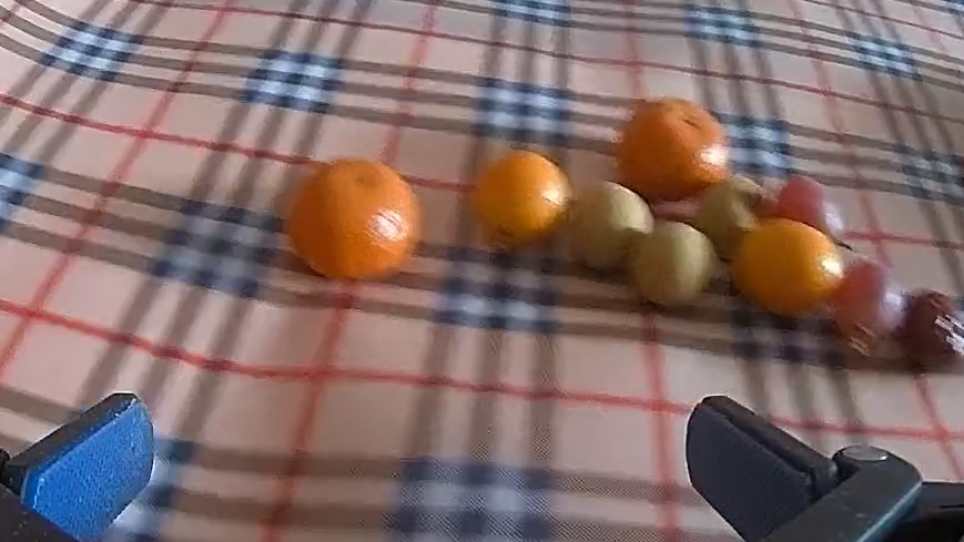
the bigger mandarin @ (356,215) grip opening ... 4.4 cm.
